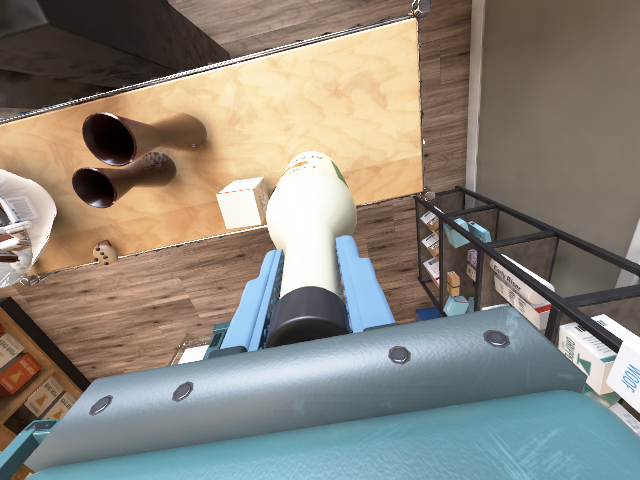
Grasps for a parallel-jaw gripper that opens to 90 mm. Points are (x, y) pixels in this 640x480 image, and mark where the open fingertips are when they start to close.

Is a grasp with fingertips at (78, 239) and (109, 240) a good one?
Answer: No

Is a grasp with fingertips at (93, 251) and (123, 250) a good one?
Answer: Yes

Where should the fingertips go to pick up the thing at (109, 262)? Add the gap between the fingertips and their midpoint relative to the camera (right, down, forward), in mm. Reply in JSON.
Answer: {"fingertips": [[95, 237], [118, 264]], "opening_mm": 70, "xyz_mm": [-454, 25, 538]}

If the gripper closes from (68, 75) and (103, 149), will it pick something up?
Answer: No

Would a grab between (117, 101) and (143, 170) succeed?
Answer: Yes

